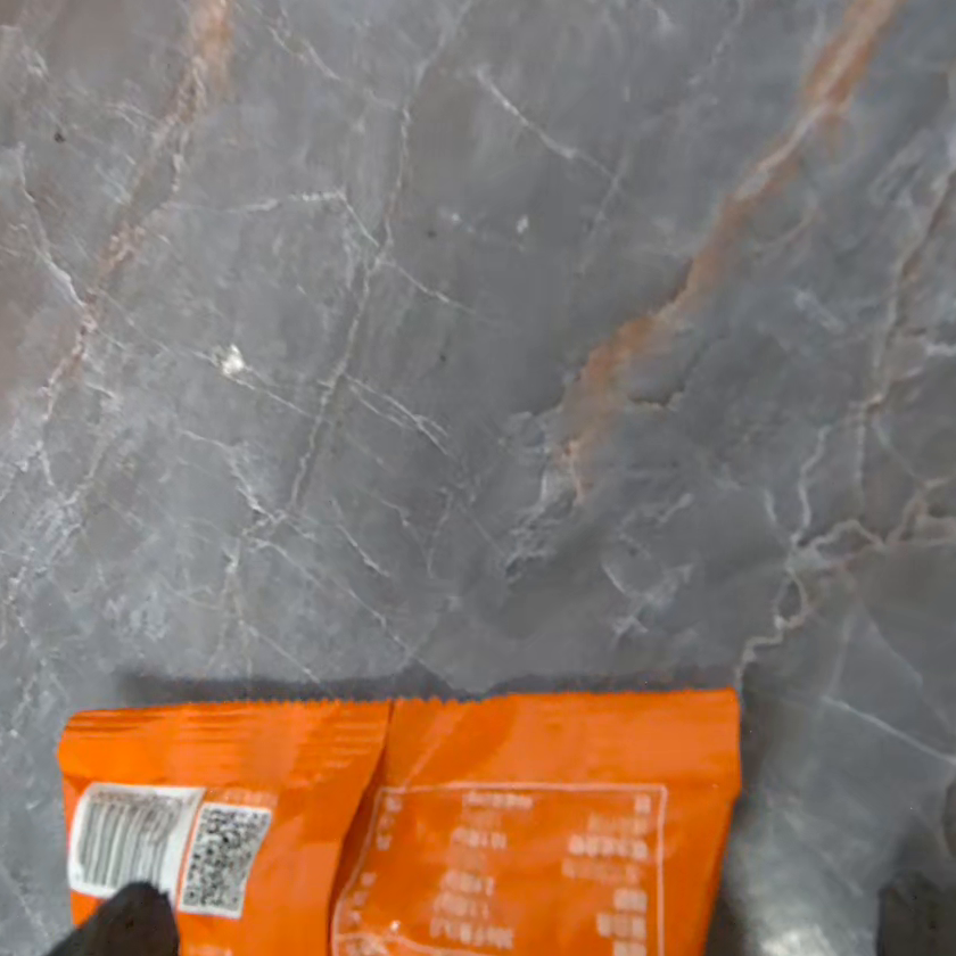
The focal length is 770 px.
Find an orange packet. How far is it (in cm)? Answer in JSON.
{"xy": [545, 815], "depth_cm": 10.5}
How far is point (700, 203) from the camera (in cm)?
10.4
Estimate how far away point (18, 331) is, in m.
0.17
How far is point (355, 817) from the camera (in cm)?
11.8
